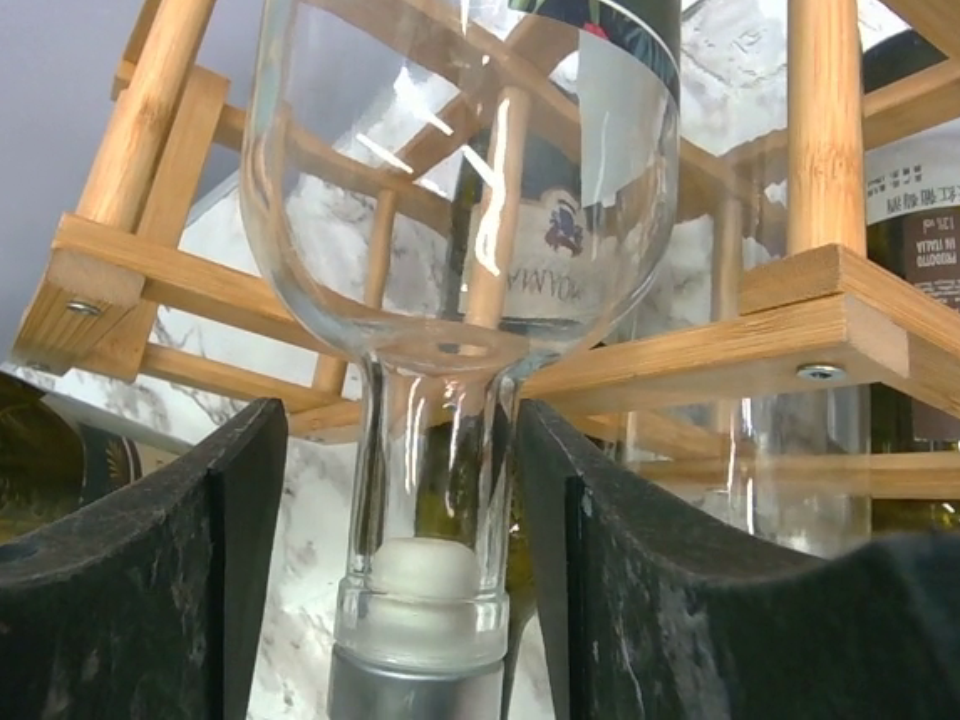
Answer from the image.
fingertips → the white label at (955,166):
0.216 m
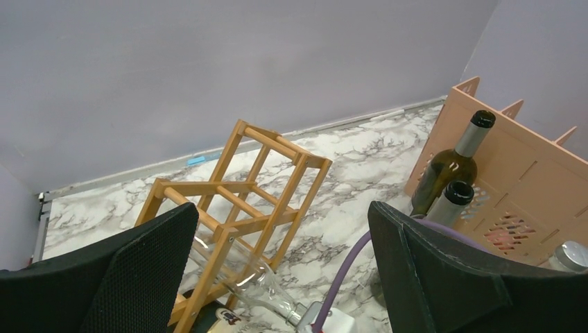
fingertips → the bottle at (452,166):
0.406 m
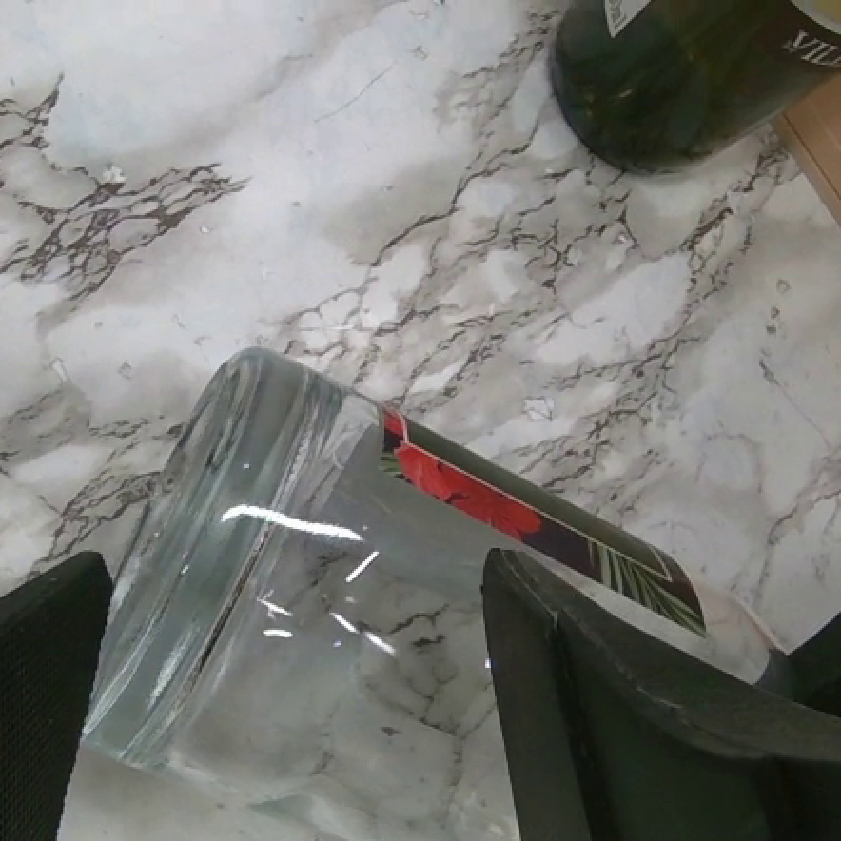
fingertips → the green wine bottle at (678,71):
0.198 m
